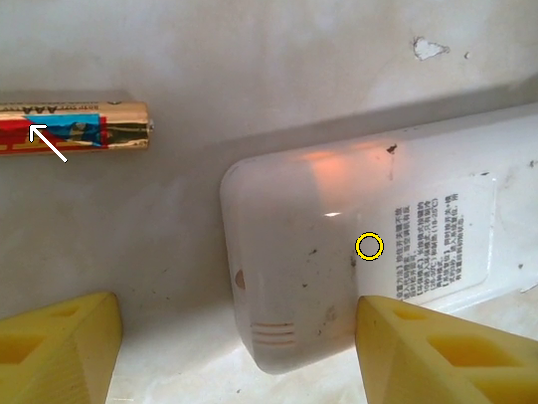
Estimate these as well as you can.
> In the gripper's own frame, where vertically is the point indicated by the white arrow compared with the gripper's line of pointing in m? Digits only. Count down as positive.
-0.048
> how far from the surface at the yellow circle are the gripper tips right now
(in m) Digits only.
0.035
